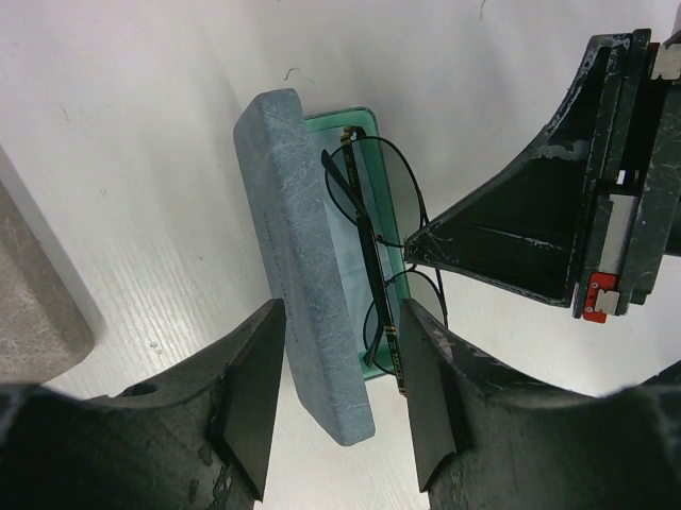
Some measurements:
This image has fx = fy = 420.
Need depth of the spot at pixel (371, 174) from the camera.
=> 9.9 in
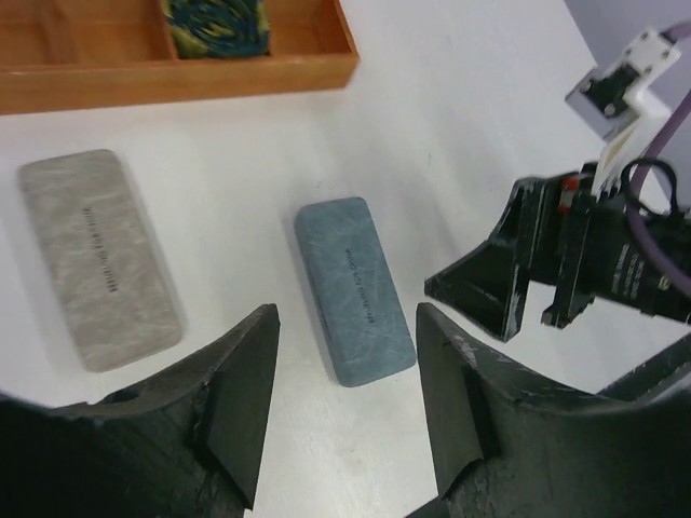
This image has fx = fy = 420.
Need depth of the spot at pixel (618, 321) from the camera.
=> 19.8 in
